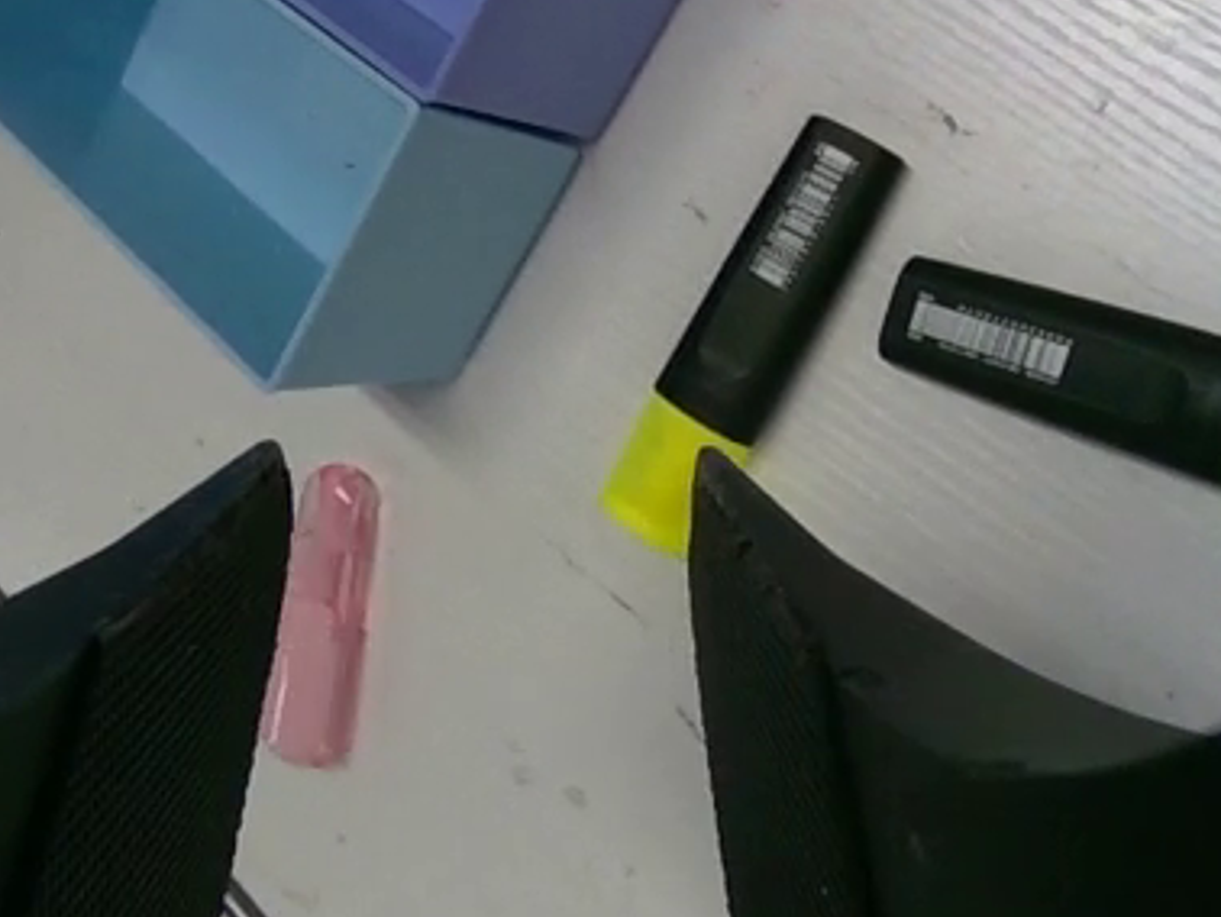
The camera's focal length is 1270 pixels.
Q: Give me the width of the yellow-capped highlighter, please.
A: It's about 2.5 cm across.
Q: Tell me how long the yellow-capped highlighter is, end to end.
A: Best guess, 10.3 cm.
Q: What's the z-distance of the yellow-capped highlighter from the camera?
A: Depth: 28.1 cm.
